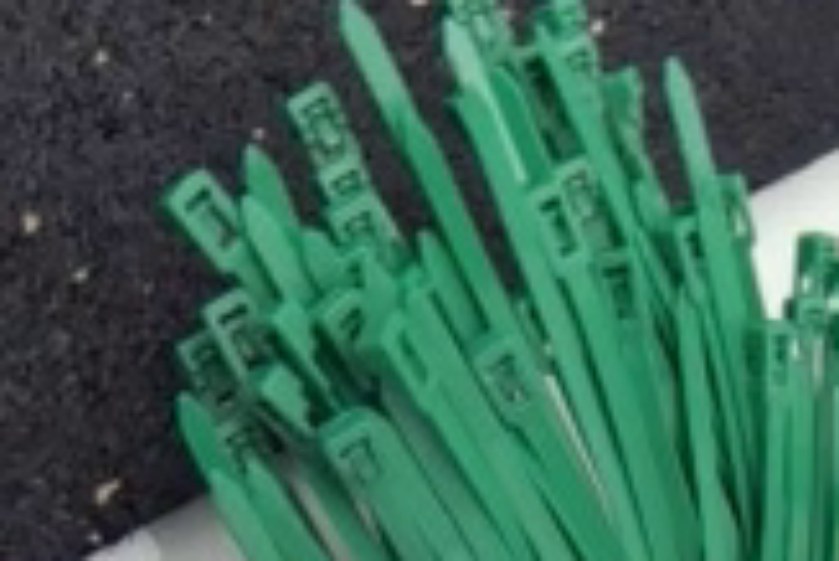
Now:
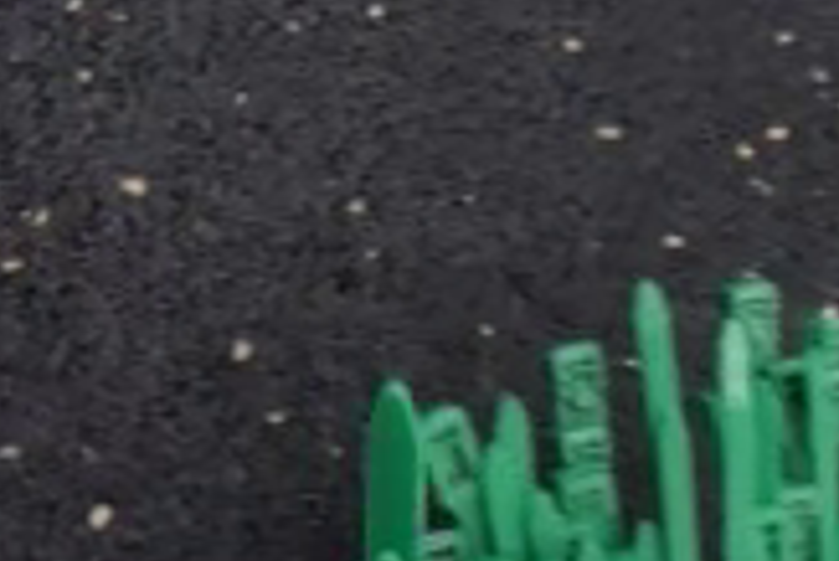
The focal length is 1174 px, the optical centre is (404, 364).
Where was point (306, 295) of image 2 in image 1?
[76, 153]
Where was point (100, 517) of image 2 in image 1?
out of view
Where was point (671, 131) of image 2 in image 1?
out of view
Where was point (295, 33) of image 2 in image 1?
out of view
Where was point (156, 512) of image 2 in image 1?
out of view
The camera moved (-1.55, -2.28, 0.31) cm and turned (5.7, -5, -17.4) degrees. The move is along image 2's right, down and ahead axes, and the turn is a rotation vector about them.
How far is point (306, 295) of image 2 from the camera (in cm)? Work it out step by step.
Match in image 1: (76, 153)
Lens distortion: too large to triangulate
Estimated depth ≈ 25.7 cm
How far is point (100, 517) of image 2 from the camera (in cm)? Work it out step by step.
Match in image 1: out of view, so can't triangulate
Estimated depth ≈ 23.8 cm
